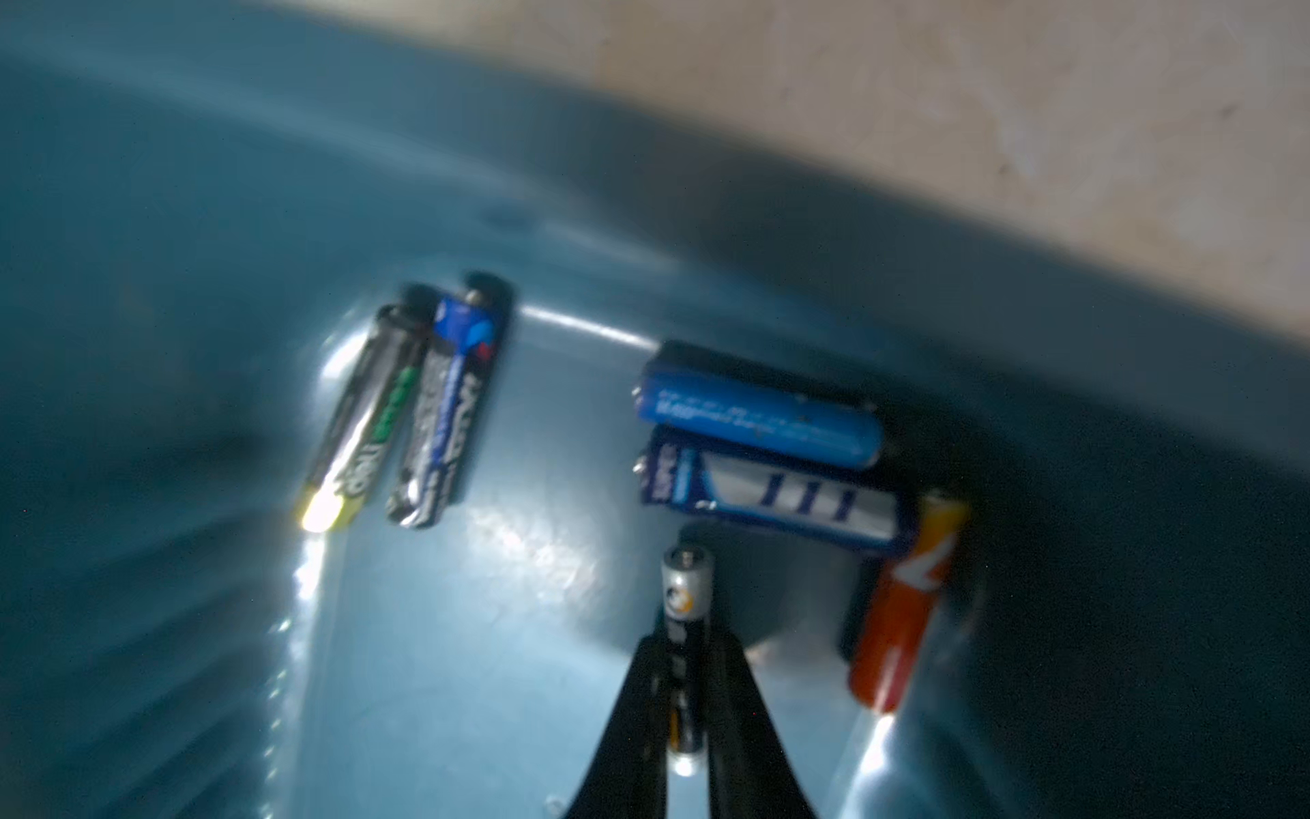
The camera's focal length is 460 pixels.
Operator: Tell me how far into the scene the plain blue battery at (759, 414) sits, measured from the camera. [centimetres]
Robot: The plain blue battery at (759, 414) is at a depth of 7.7 centimetres.
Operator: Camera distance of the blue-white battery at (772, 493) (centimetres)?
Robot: The blue-white battery at (772, 493) is at a depth of 7.8 centimetres.
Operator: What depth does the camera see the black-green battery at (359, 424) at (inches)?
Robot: In camera coordinates, the black-green battery at (359, 424) has a depth of 3.2 inches.
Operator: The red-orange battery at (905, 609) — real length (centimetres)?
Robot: The overall length of the red-orange battery at (905, 609) works out to 4.4 centimetres.
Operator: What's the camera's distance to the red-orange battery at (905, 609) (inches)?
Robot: The red-orange battery at (905, 609) has a depth from the camera of 3.4 inches.
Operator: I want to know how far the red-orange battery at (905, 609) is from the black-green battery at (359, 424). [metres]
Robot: The black-green battery at (359, 424) lies at a distance from the red-orange battery at (905, 609) of about 0.105 metres.
